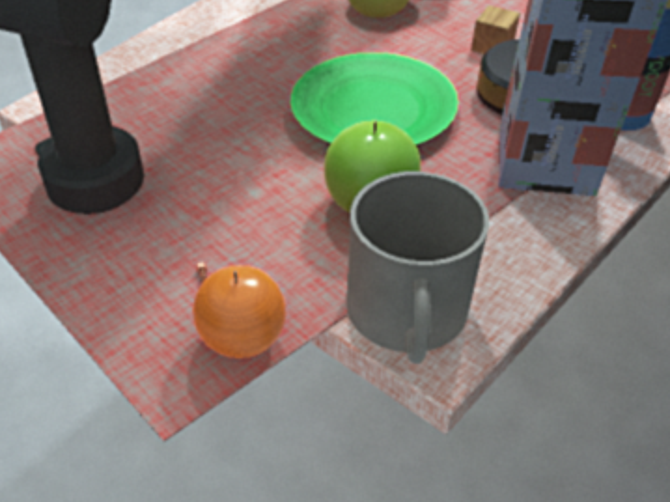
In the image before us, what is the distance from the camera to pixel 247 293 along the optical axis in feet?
1.663

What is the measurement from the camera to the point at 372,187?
538 millimetres

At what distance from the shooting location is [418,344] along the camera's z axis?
1.588 feet

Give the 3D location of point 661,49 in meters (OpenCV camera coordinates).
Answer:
(0.259, -0.159, 0.673)

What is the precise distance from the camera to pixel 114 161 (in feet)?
2.087

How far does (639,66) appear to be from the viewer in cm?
58.3

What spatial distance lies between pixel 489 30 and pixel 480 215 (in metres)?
0.332

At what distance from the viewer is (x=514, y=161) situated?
0.651 m

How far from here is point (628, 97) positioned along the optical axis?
60.1cm

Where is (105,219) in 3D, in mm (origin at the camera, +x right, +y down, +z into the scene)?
(-189, -26, 639)

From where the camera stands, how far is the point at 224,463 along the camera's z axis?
1.180m

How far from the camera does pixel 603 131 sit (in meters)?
0.622

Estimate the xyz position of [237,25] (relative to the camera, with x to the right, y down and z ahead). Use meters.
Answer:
(-0.105, -0.238, 0.854)
